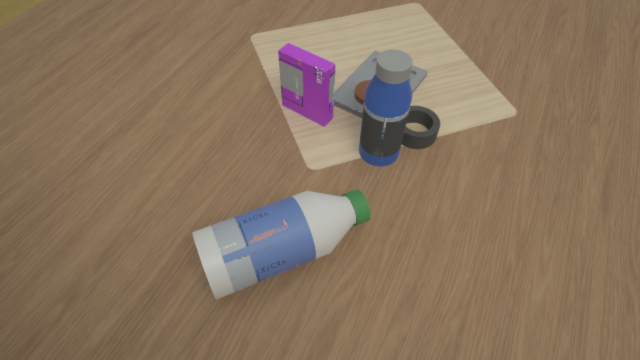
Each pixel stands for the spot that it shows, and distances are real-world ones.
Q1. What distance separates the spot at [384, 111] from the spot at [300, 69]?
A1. 10.6 cm.

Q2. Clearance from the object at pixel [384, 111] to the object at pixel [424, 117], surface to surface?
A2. 0.5 cm.

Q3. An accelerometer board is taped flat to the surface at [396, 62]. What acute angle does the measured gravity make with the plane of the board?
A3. 90 deg.

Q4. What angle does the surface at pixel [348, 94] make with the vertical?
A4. 89 deg.

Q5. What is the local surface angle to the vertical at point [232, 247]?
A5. 71 deg.

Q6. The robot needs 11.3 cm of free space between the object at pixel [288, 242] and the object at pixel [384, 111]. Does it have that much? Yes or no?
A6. No.

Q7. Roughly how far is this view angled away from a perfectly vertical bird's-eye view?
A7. 38 deg.

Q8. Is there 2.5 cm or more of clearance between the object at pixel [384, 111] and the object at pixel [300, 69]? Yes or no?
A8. Yes.

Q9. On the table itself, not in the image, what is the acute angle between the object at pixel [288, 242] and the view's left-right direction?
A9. 25 deg.

